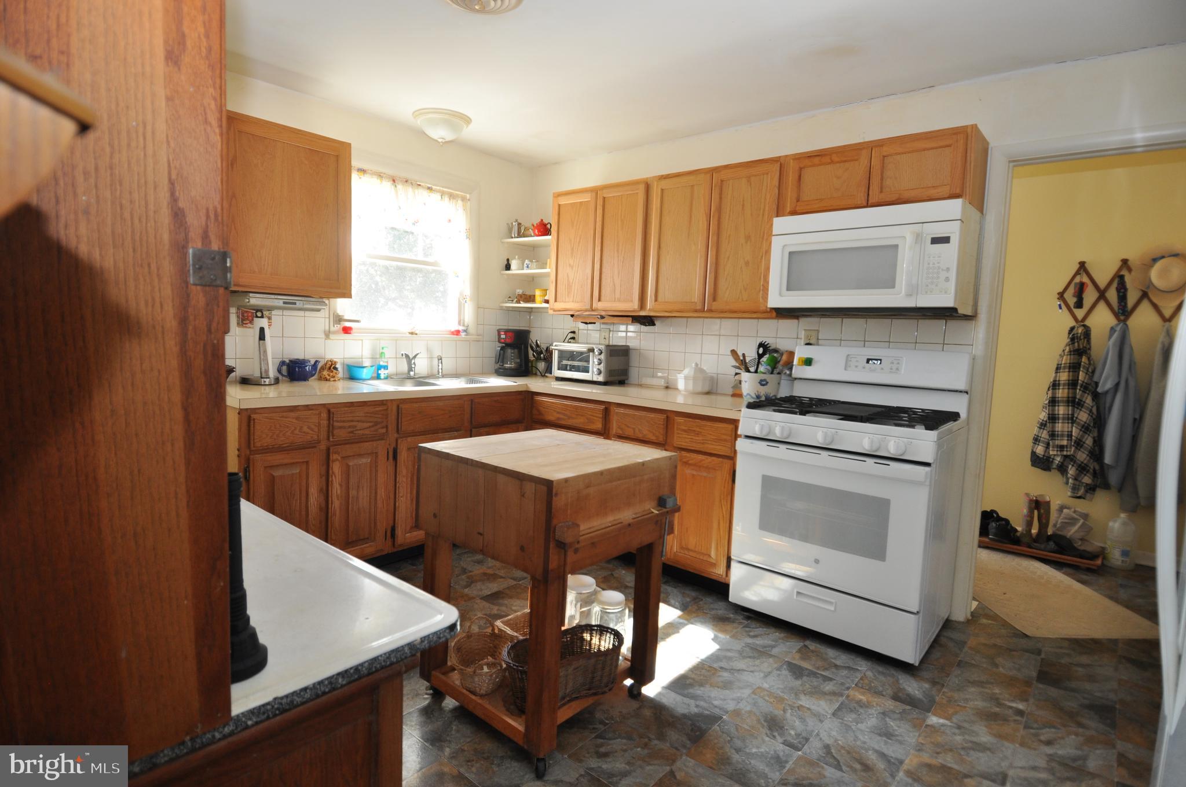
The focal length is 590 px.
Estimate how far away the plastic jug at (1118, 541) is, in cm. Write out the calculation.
Edges: (1122, 512), (1118, 569)
Real span ≈ 32.6 cm
Apparent span = √((1122 − 1118)² + (569 − 512)²) = 57 px
Depth = focal length × real span ÷ apparent span = 590 × 32.6 ÷ 57 = 337.4 cm
